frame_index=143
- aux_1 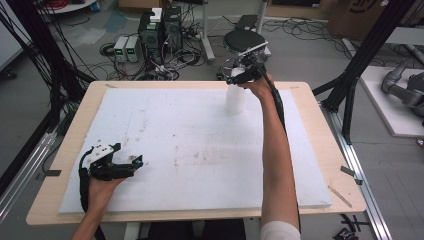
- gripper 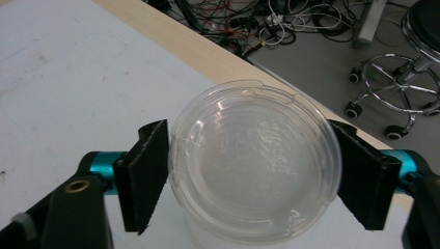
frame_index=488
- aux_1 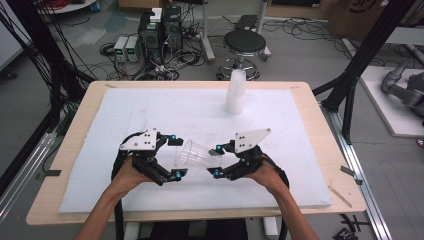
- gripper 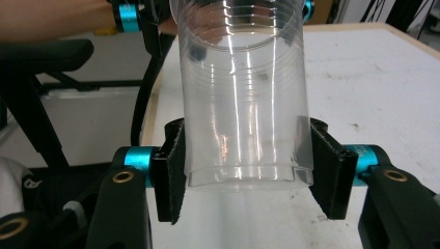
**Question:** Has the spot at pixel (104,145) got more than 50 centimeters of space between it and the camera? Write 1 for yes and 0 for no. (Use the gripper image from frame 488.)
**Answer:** 1

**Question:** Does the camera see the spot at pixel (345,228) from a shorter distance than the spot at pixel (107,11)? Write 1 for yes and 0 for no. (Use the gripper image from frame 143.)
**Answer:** 1

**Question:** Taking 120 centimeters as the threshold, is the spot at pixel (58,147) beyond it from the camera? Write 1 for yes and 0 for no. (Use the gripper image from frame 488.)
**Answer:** 0

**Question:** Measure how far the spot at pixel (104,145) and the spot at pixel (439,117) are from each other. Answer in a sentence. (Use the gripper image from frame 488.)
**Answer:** Going straight from the spot at pixel (104,145) to the spot at pixel (439,117) covers 124.0 centimeters.

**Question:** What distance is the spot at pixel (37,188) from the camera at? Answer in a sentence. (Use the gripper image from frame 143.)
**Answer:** As far as I can tell, the spot at pixel (37,188) is 24.0 centimeters from the camera.

